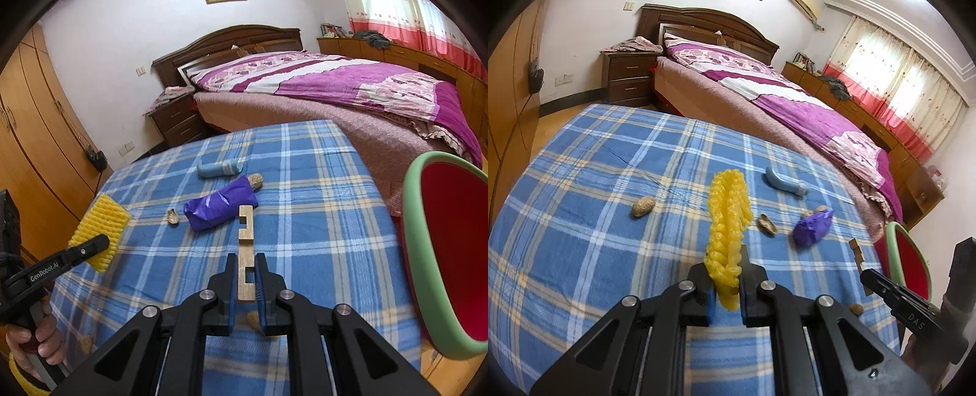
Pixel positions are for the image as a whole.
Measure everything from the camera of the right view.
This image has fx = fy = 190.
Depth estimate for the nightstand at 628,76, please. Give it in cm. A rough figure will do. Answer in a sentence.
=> Along the camera's viewing axis, the nightstand at 628,76 is 107 centimeters out.
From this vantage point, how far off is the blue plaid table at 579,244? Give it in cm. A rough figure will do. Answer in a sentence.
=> The range from the camera to the blue plaid table at 579,244 is 12 centimeters.
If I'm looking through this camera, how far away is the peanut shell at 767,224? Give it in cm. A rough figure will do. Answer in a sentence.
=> The camera sees the peanut shell at 767,224 at a depth of 21 centimeters.
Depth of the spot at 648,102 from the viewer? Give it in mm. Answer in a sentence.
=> From where the picture was taken, the spot at 648,102 is about 1375 millimeters away.
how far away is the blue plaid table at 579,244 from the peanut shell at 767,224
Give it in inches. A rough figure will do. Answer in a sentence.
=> The peanut shell at 767,224 and the blue plaid table at 579,244 sit about 8 inches from each other.
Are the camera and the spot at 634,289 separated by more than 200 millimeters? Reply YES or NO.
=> NO
